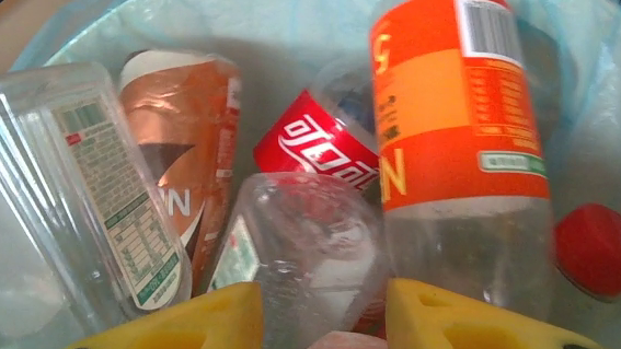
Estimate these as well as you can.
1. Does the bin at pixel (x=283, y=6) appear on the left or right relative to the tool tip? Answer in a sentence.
The side of the gripper that the bin is on is the left.
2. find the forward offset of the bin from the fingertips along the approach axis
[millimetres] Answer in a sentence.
Only counting the approach direction, the bin is forward of the fingertip plane by 192 mm.
